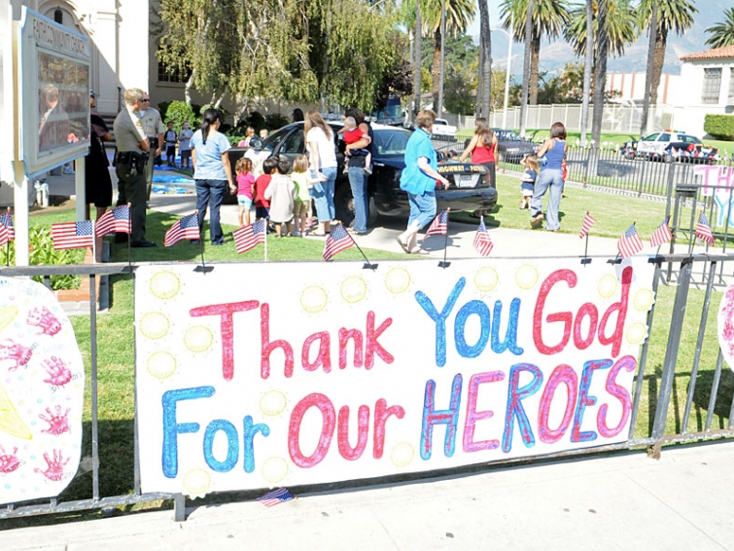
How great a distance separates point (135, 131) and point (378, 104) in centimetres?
3877

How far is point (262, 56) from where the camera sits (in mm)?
25334

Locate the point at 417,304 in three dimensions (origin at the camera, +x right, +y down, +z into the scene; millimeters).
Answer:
(249, 141, 4026)

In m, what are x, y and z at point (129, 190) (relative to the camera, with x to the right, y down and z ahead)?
(-2.70, -0.97, 9.34)

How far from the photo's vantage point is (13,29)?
538 centimetres

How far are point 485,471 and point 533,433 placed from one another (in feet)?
1.17

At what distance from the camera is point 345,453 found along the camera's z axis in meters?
4.05

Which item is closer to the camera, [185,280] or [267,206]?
[185,280]

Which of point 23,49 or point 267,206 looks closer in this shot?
point 23,49

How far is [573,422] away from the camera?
14.8 ft

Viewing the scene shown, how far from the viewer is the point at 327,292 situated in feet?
12.5

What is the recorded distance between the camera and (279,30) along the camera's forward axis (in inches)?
991

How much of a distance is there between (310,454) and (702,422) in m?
3.05

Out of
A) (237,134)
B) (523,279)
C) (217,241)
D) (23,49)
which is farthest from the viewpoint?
(237,134)

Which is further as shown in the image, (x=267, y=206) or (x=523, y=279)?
(x=267, y=206)

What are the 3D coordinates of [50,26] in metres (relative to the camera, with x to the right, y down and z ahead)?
(-2.49, -1.95, 6.44)

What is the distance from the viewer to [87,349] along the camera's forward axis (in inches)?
237

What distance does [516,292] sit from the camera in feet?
13.8

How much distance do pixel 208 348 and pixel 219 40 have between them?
23.5 metres

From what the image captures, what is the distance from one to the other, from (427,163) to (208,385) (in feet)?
20.7

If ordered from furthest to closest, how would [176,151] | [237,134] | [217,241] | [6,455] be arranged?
[237,134]
[176,151]
[217,241]
[6,455]

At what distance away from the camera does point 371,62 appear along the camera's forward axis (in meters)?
27.9

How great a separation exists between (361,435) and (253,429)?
564mm
